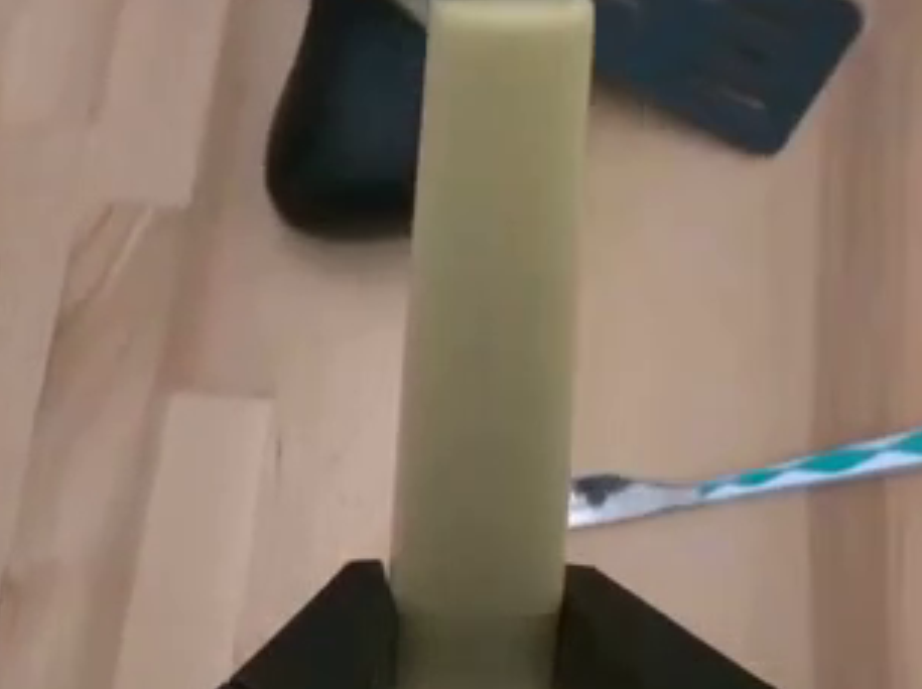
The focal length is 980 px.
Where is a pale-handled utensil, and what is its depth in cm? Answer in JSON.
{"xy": [615, 497], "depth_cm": 36.0}
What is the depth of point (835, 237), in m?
0.382
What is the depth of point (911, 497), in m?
0.355
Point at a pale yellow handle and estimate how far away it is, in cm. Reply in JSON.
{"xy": [506, 95], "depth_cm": 8.3}
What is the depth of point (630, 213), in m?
0.389
